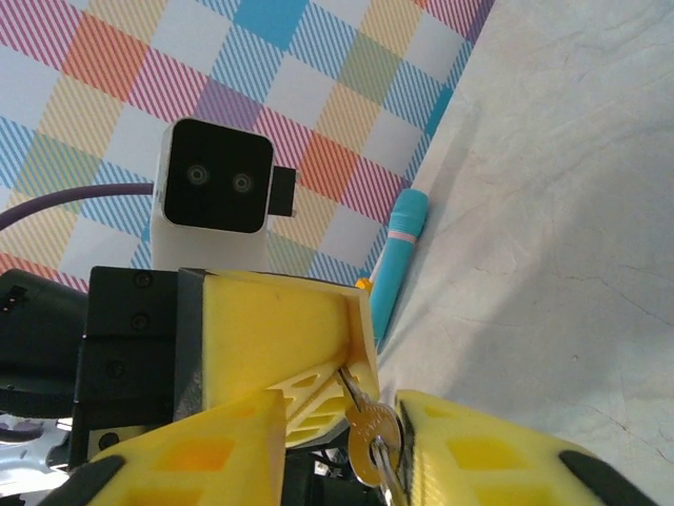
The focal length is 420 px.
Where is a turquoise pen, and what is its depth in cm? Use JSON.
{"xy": [400, 264], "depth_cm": 54.0}
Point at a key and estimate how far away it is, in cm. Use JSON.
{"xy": [371, 434], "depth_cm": 8.2}
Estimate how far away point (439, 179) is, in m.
0.57
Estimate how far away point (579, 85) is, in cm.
39.0
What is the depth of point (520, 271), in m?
0.37
